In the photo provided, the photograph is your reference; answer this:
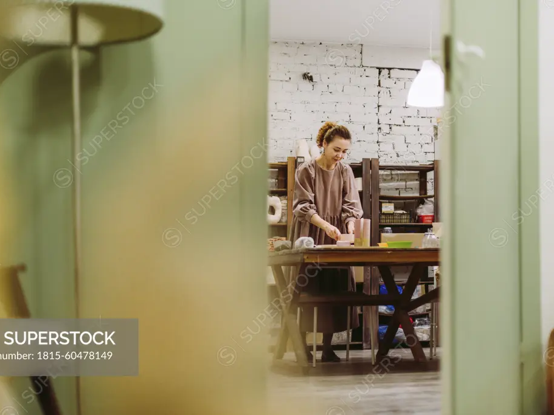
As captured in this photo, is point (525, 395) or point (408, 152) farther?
point (408, 152)

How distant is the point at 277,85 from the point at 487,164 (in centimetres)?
380

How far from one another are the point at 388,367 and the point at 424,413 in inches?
49.1

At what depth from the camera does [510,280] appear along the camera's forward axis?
2065 mm

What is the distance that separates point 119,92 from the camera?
5.84ft

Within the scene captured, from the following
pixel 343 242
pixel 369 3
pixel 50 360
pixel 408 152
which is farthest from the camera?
pixel 408 152

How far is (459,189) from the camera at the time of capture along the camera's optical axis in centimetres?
203

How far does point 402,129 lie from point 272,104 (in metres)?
1.35

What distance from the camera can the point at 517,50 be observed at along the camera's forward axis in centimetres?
209

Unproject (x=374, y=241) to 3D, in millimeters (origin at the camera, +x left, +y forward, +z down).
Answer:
(-924, 5470, 321)

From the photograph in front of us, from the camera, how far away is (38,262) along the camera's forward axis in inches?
68.1

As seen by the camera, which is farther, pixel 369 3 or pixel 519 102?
pixel 369 3

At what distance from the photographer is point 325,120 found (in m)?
5.71

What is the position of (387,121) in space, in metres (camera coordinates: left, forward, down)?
(-1.11, 5.83, -0.86)

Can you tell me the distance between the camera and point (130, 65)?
179cm

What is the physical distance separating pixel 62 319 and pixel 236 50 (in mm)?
987

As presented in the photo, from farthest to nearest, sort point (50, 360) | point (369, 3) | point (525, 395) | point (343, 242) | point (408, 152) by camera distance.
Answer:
point (408, 152) → point (369, 3) → point (343, 242) → point (525, 395) → point (50, 360)

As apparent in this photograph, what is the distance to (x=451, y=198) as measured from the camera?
2.03 meters

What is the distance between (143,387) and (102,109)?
867 millimetres

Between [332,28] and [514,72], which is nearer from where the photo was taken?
[514,72]

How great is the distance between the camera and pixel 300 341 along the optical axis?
3709 mm

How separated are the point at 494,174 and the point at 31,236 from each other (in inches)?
61.3

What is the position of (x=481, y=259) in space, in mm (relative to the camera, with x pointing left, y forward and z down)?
(-715, 2032, 181)
